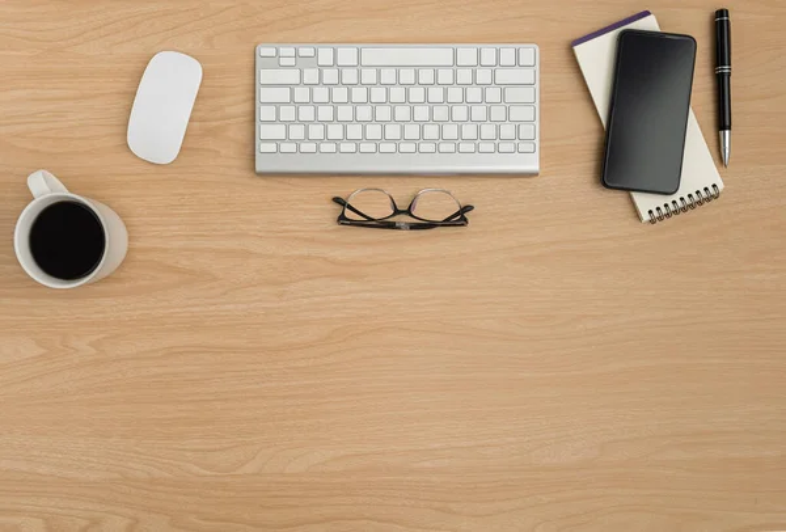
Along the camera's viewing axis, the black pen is 36 inches out.
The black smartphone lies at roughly 36 inches from the camera.
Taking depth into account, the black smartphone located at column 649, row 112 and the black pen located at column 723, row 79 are 3 inches apart.
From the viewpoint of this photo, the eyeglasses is 36 inches away.
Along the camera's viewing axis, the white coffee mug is 33 inches out.
